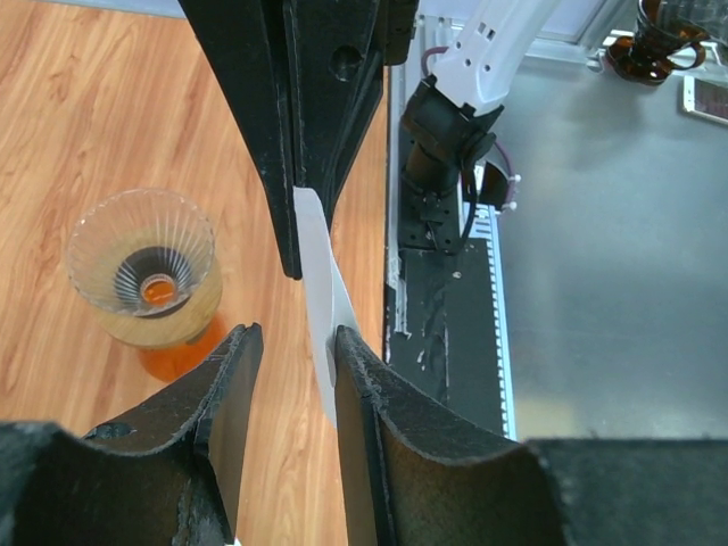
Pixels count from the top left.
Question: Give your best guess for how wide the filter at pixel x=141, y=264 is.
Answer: 0.092 m.

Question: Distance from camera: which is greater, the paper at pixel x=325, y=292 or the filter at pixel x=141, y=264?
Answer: The filter.

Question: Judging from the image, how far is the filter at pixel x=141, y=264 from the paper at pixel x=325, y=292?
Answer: 0.258 m.

